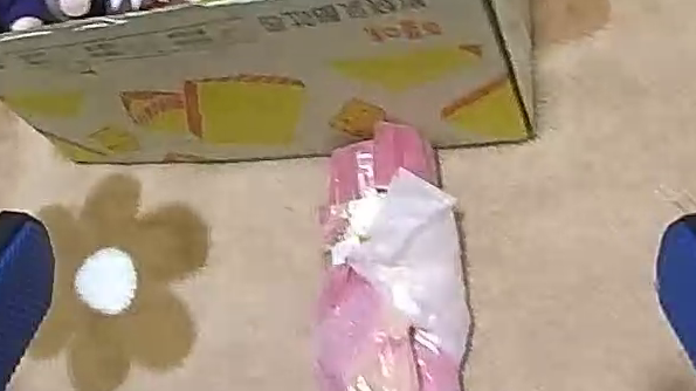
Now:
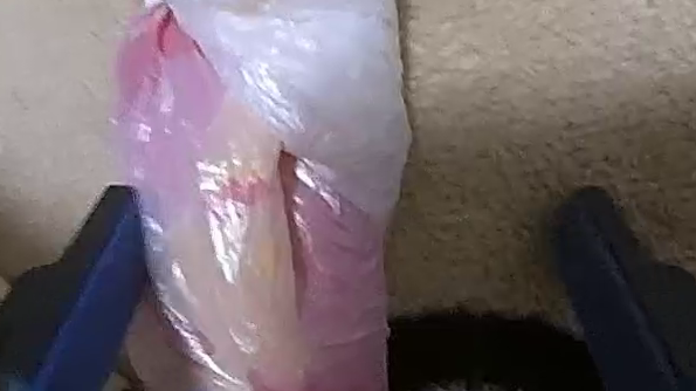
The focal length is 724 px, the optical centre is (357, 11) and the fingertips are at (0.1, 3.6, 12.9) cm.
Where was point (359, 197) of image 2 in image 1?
[447, 348]
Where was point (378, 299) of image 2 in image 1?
out of view
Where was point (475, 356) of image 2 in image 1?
out of view
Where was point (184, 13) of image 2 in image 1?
[360, 267]
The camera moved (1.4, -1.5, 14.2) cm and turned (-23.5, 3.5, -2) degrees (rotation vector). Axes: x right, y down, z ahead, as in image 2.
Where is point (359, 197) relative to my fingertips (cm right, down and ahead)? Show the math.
Same point in image 1: (447, 348)
Lens distortion: too large to triangulate
Depth ≈ 11.4 cm
Right of the camera = (x − centre x) × depth ÷ focal length = (359 − 357) × 11.4 ÷ 724 = 0.0 cm
Down from the camera = (y − centre y) × depth ÷ focal length = (197 − 11) × 11.4 ÷ 724 = 2.9 cm
From the fingertips = (right, down, depth) − fingertips = (0.0, 2.9, 11.4) − (0.1, 3.6, 12.9) = (-0.1, -0.7, -1.5) cm
Is that point where the fingertips would close? maybe
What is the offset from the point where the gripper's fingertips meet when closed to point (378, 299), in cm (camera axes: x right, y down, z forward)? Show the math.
Same point in image 1: out of view, so can't triangulate
Depth ≈ 11.3 cm
Right of the camera ≈ 0.4 cm
Down from the camera ≈ 4.8 cm
From the fingertips = (right, down, depth) − fingertips = (0.4, 4.8, 11.3) − (0.1, 3.6, 12.9) = (0.3, 1.2, -1.6) cm
Is that point where the fingertips would close? yes
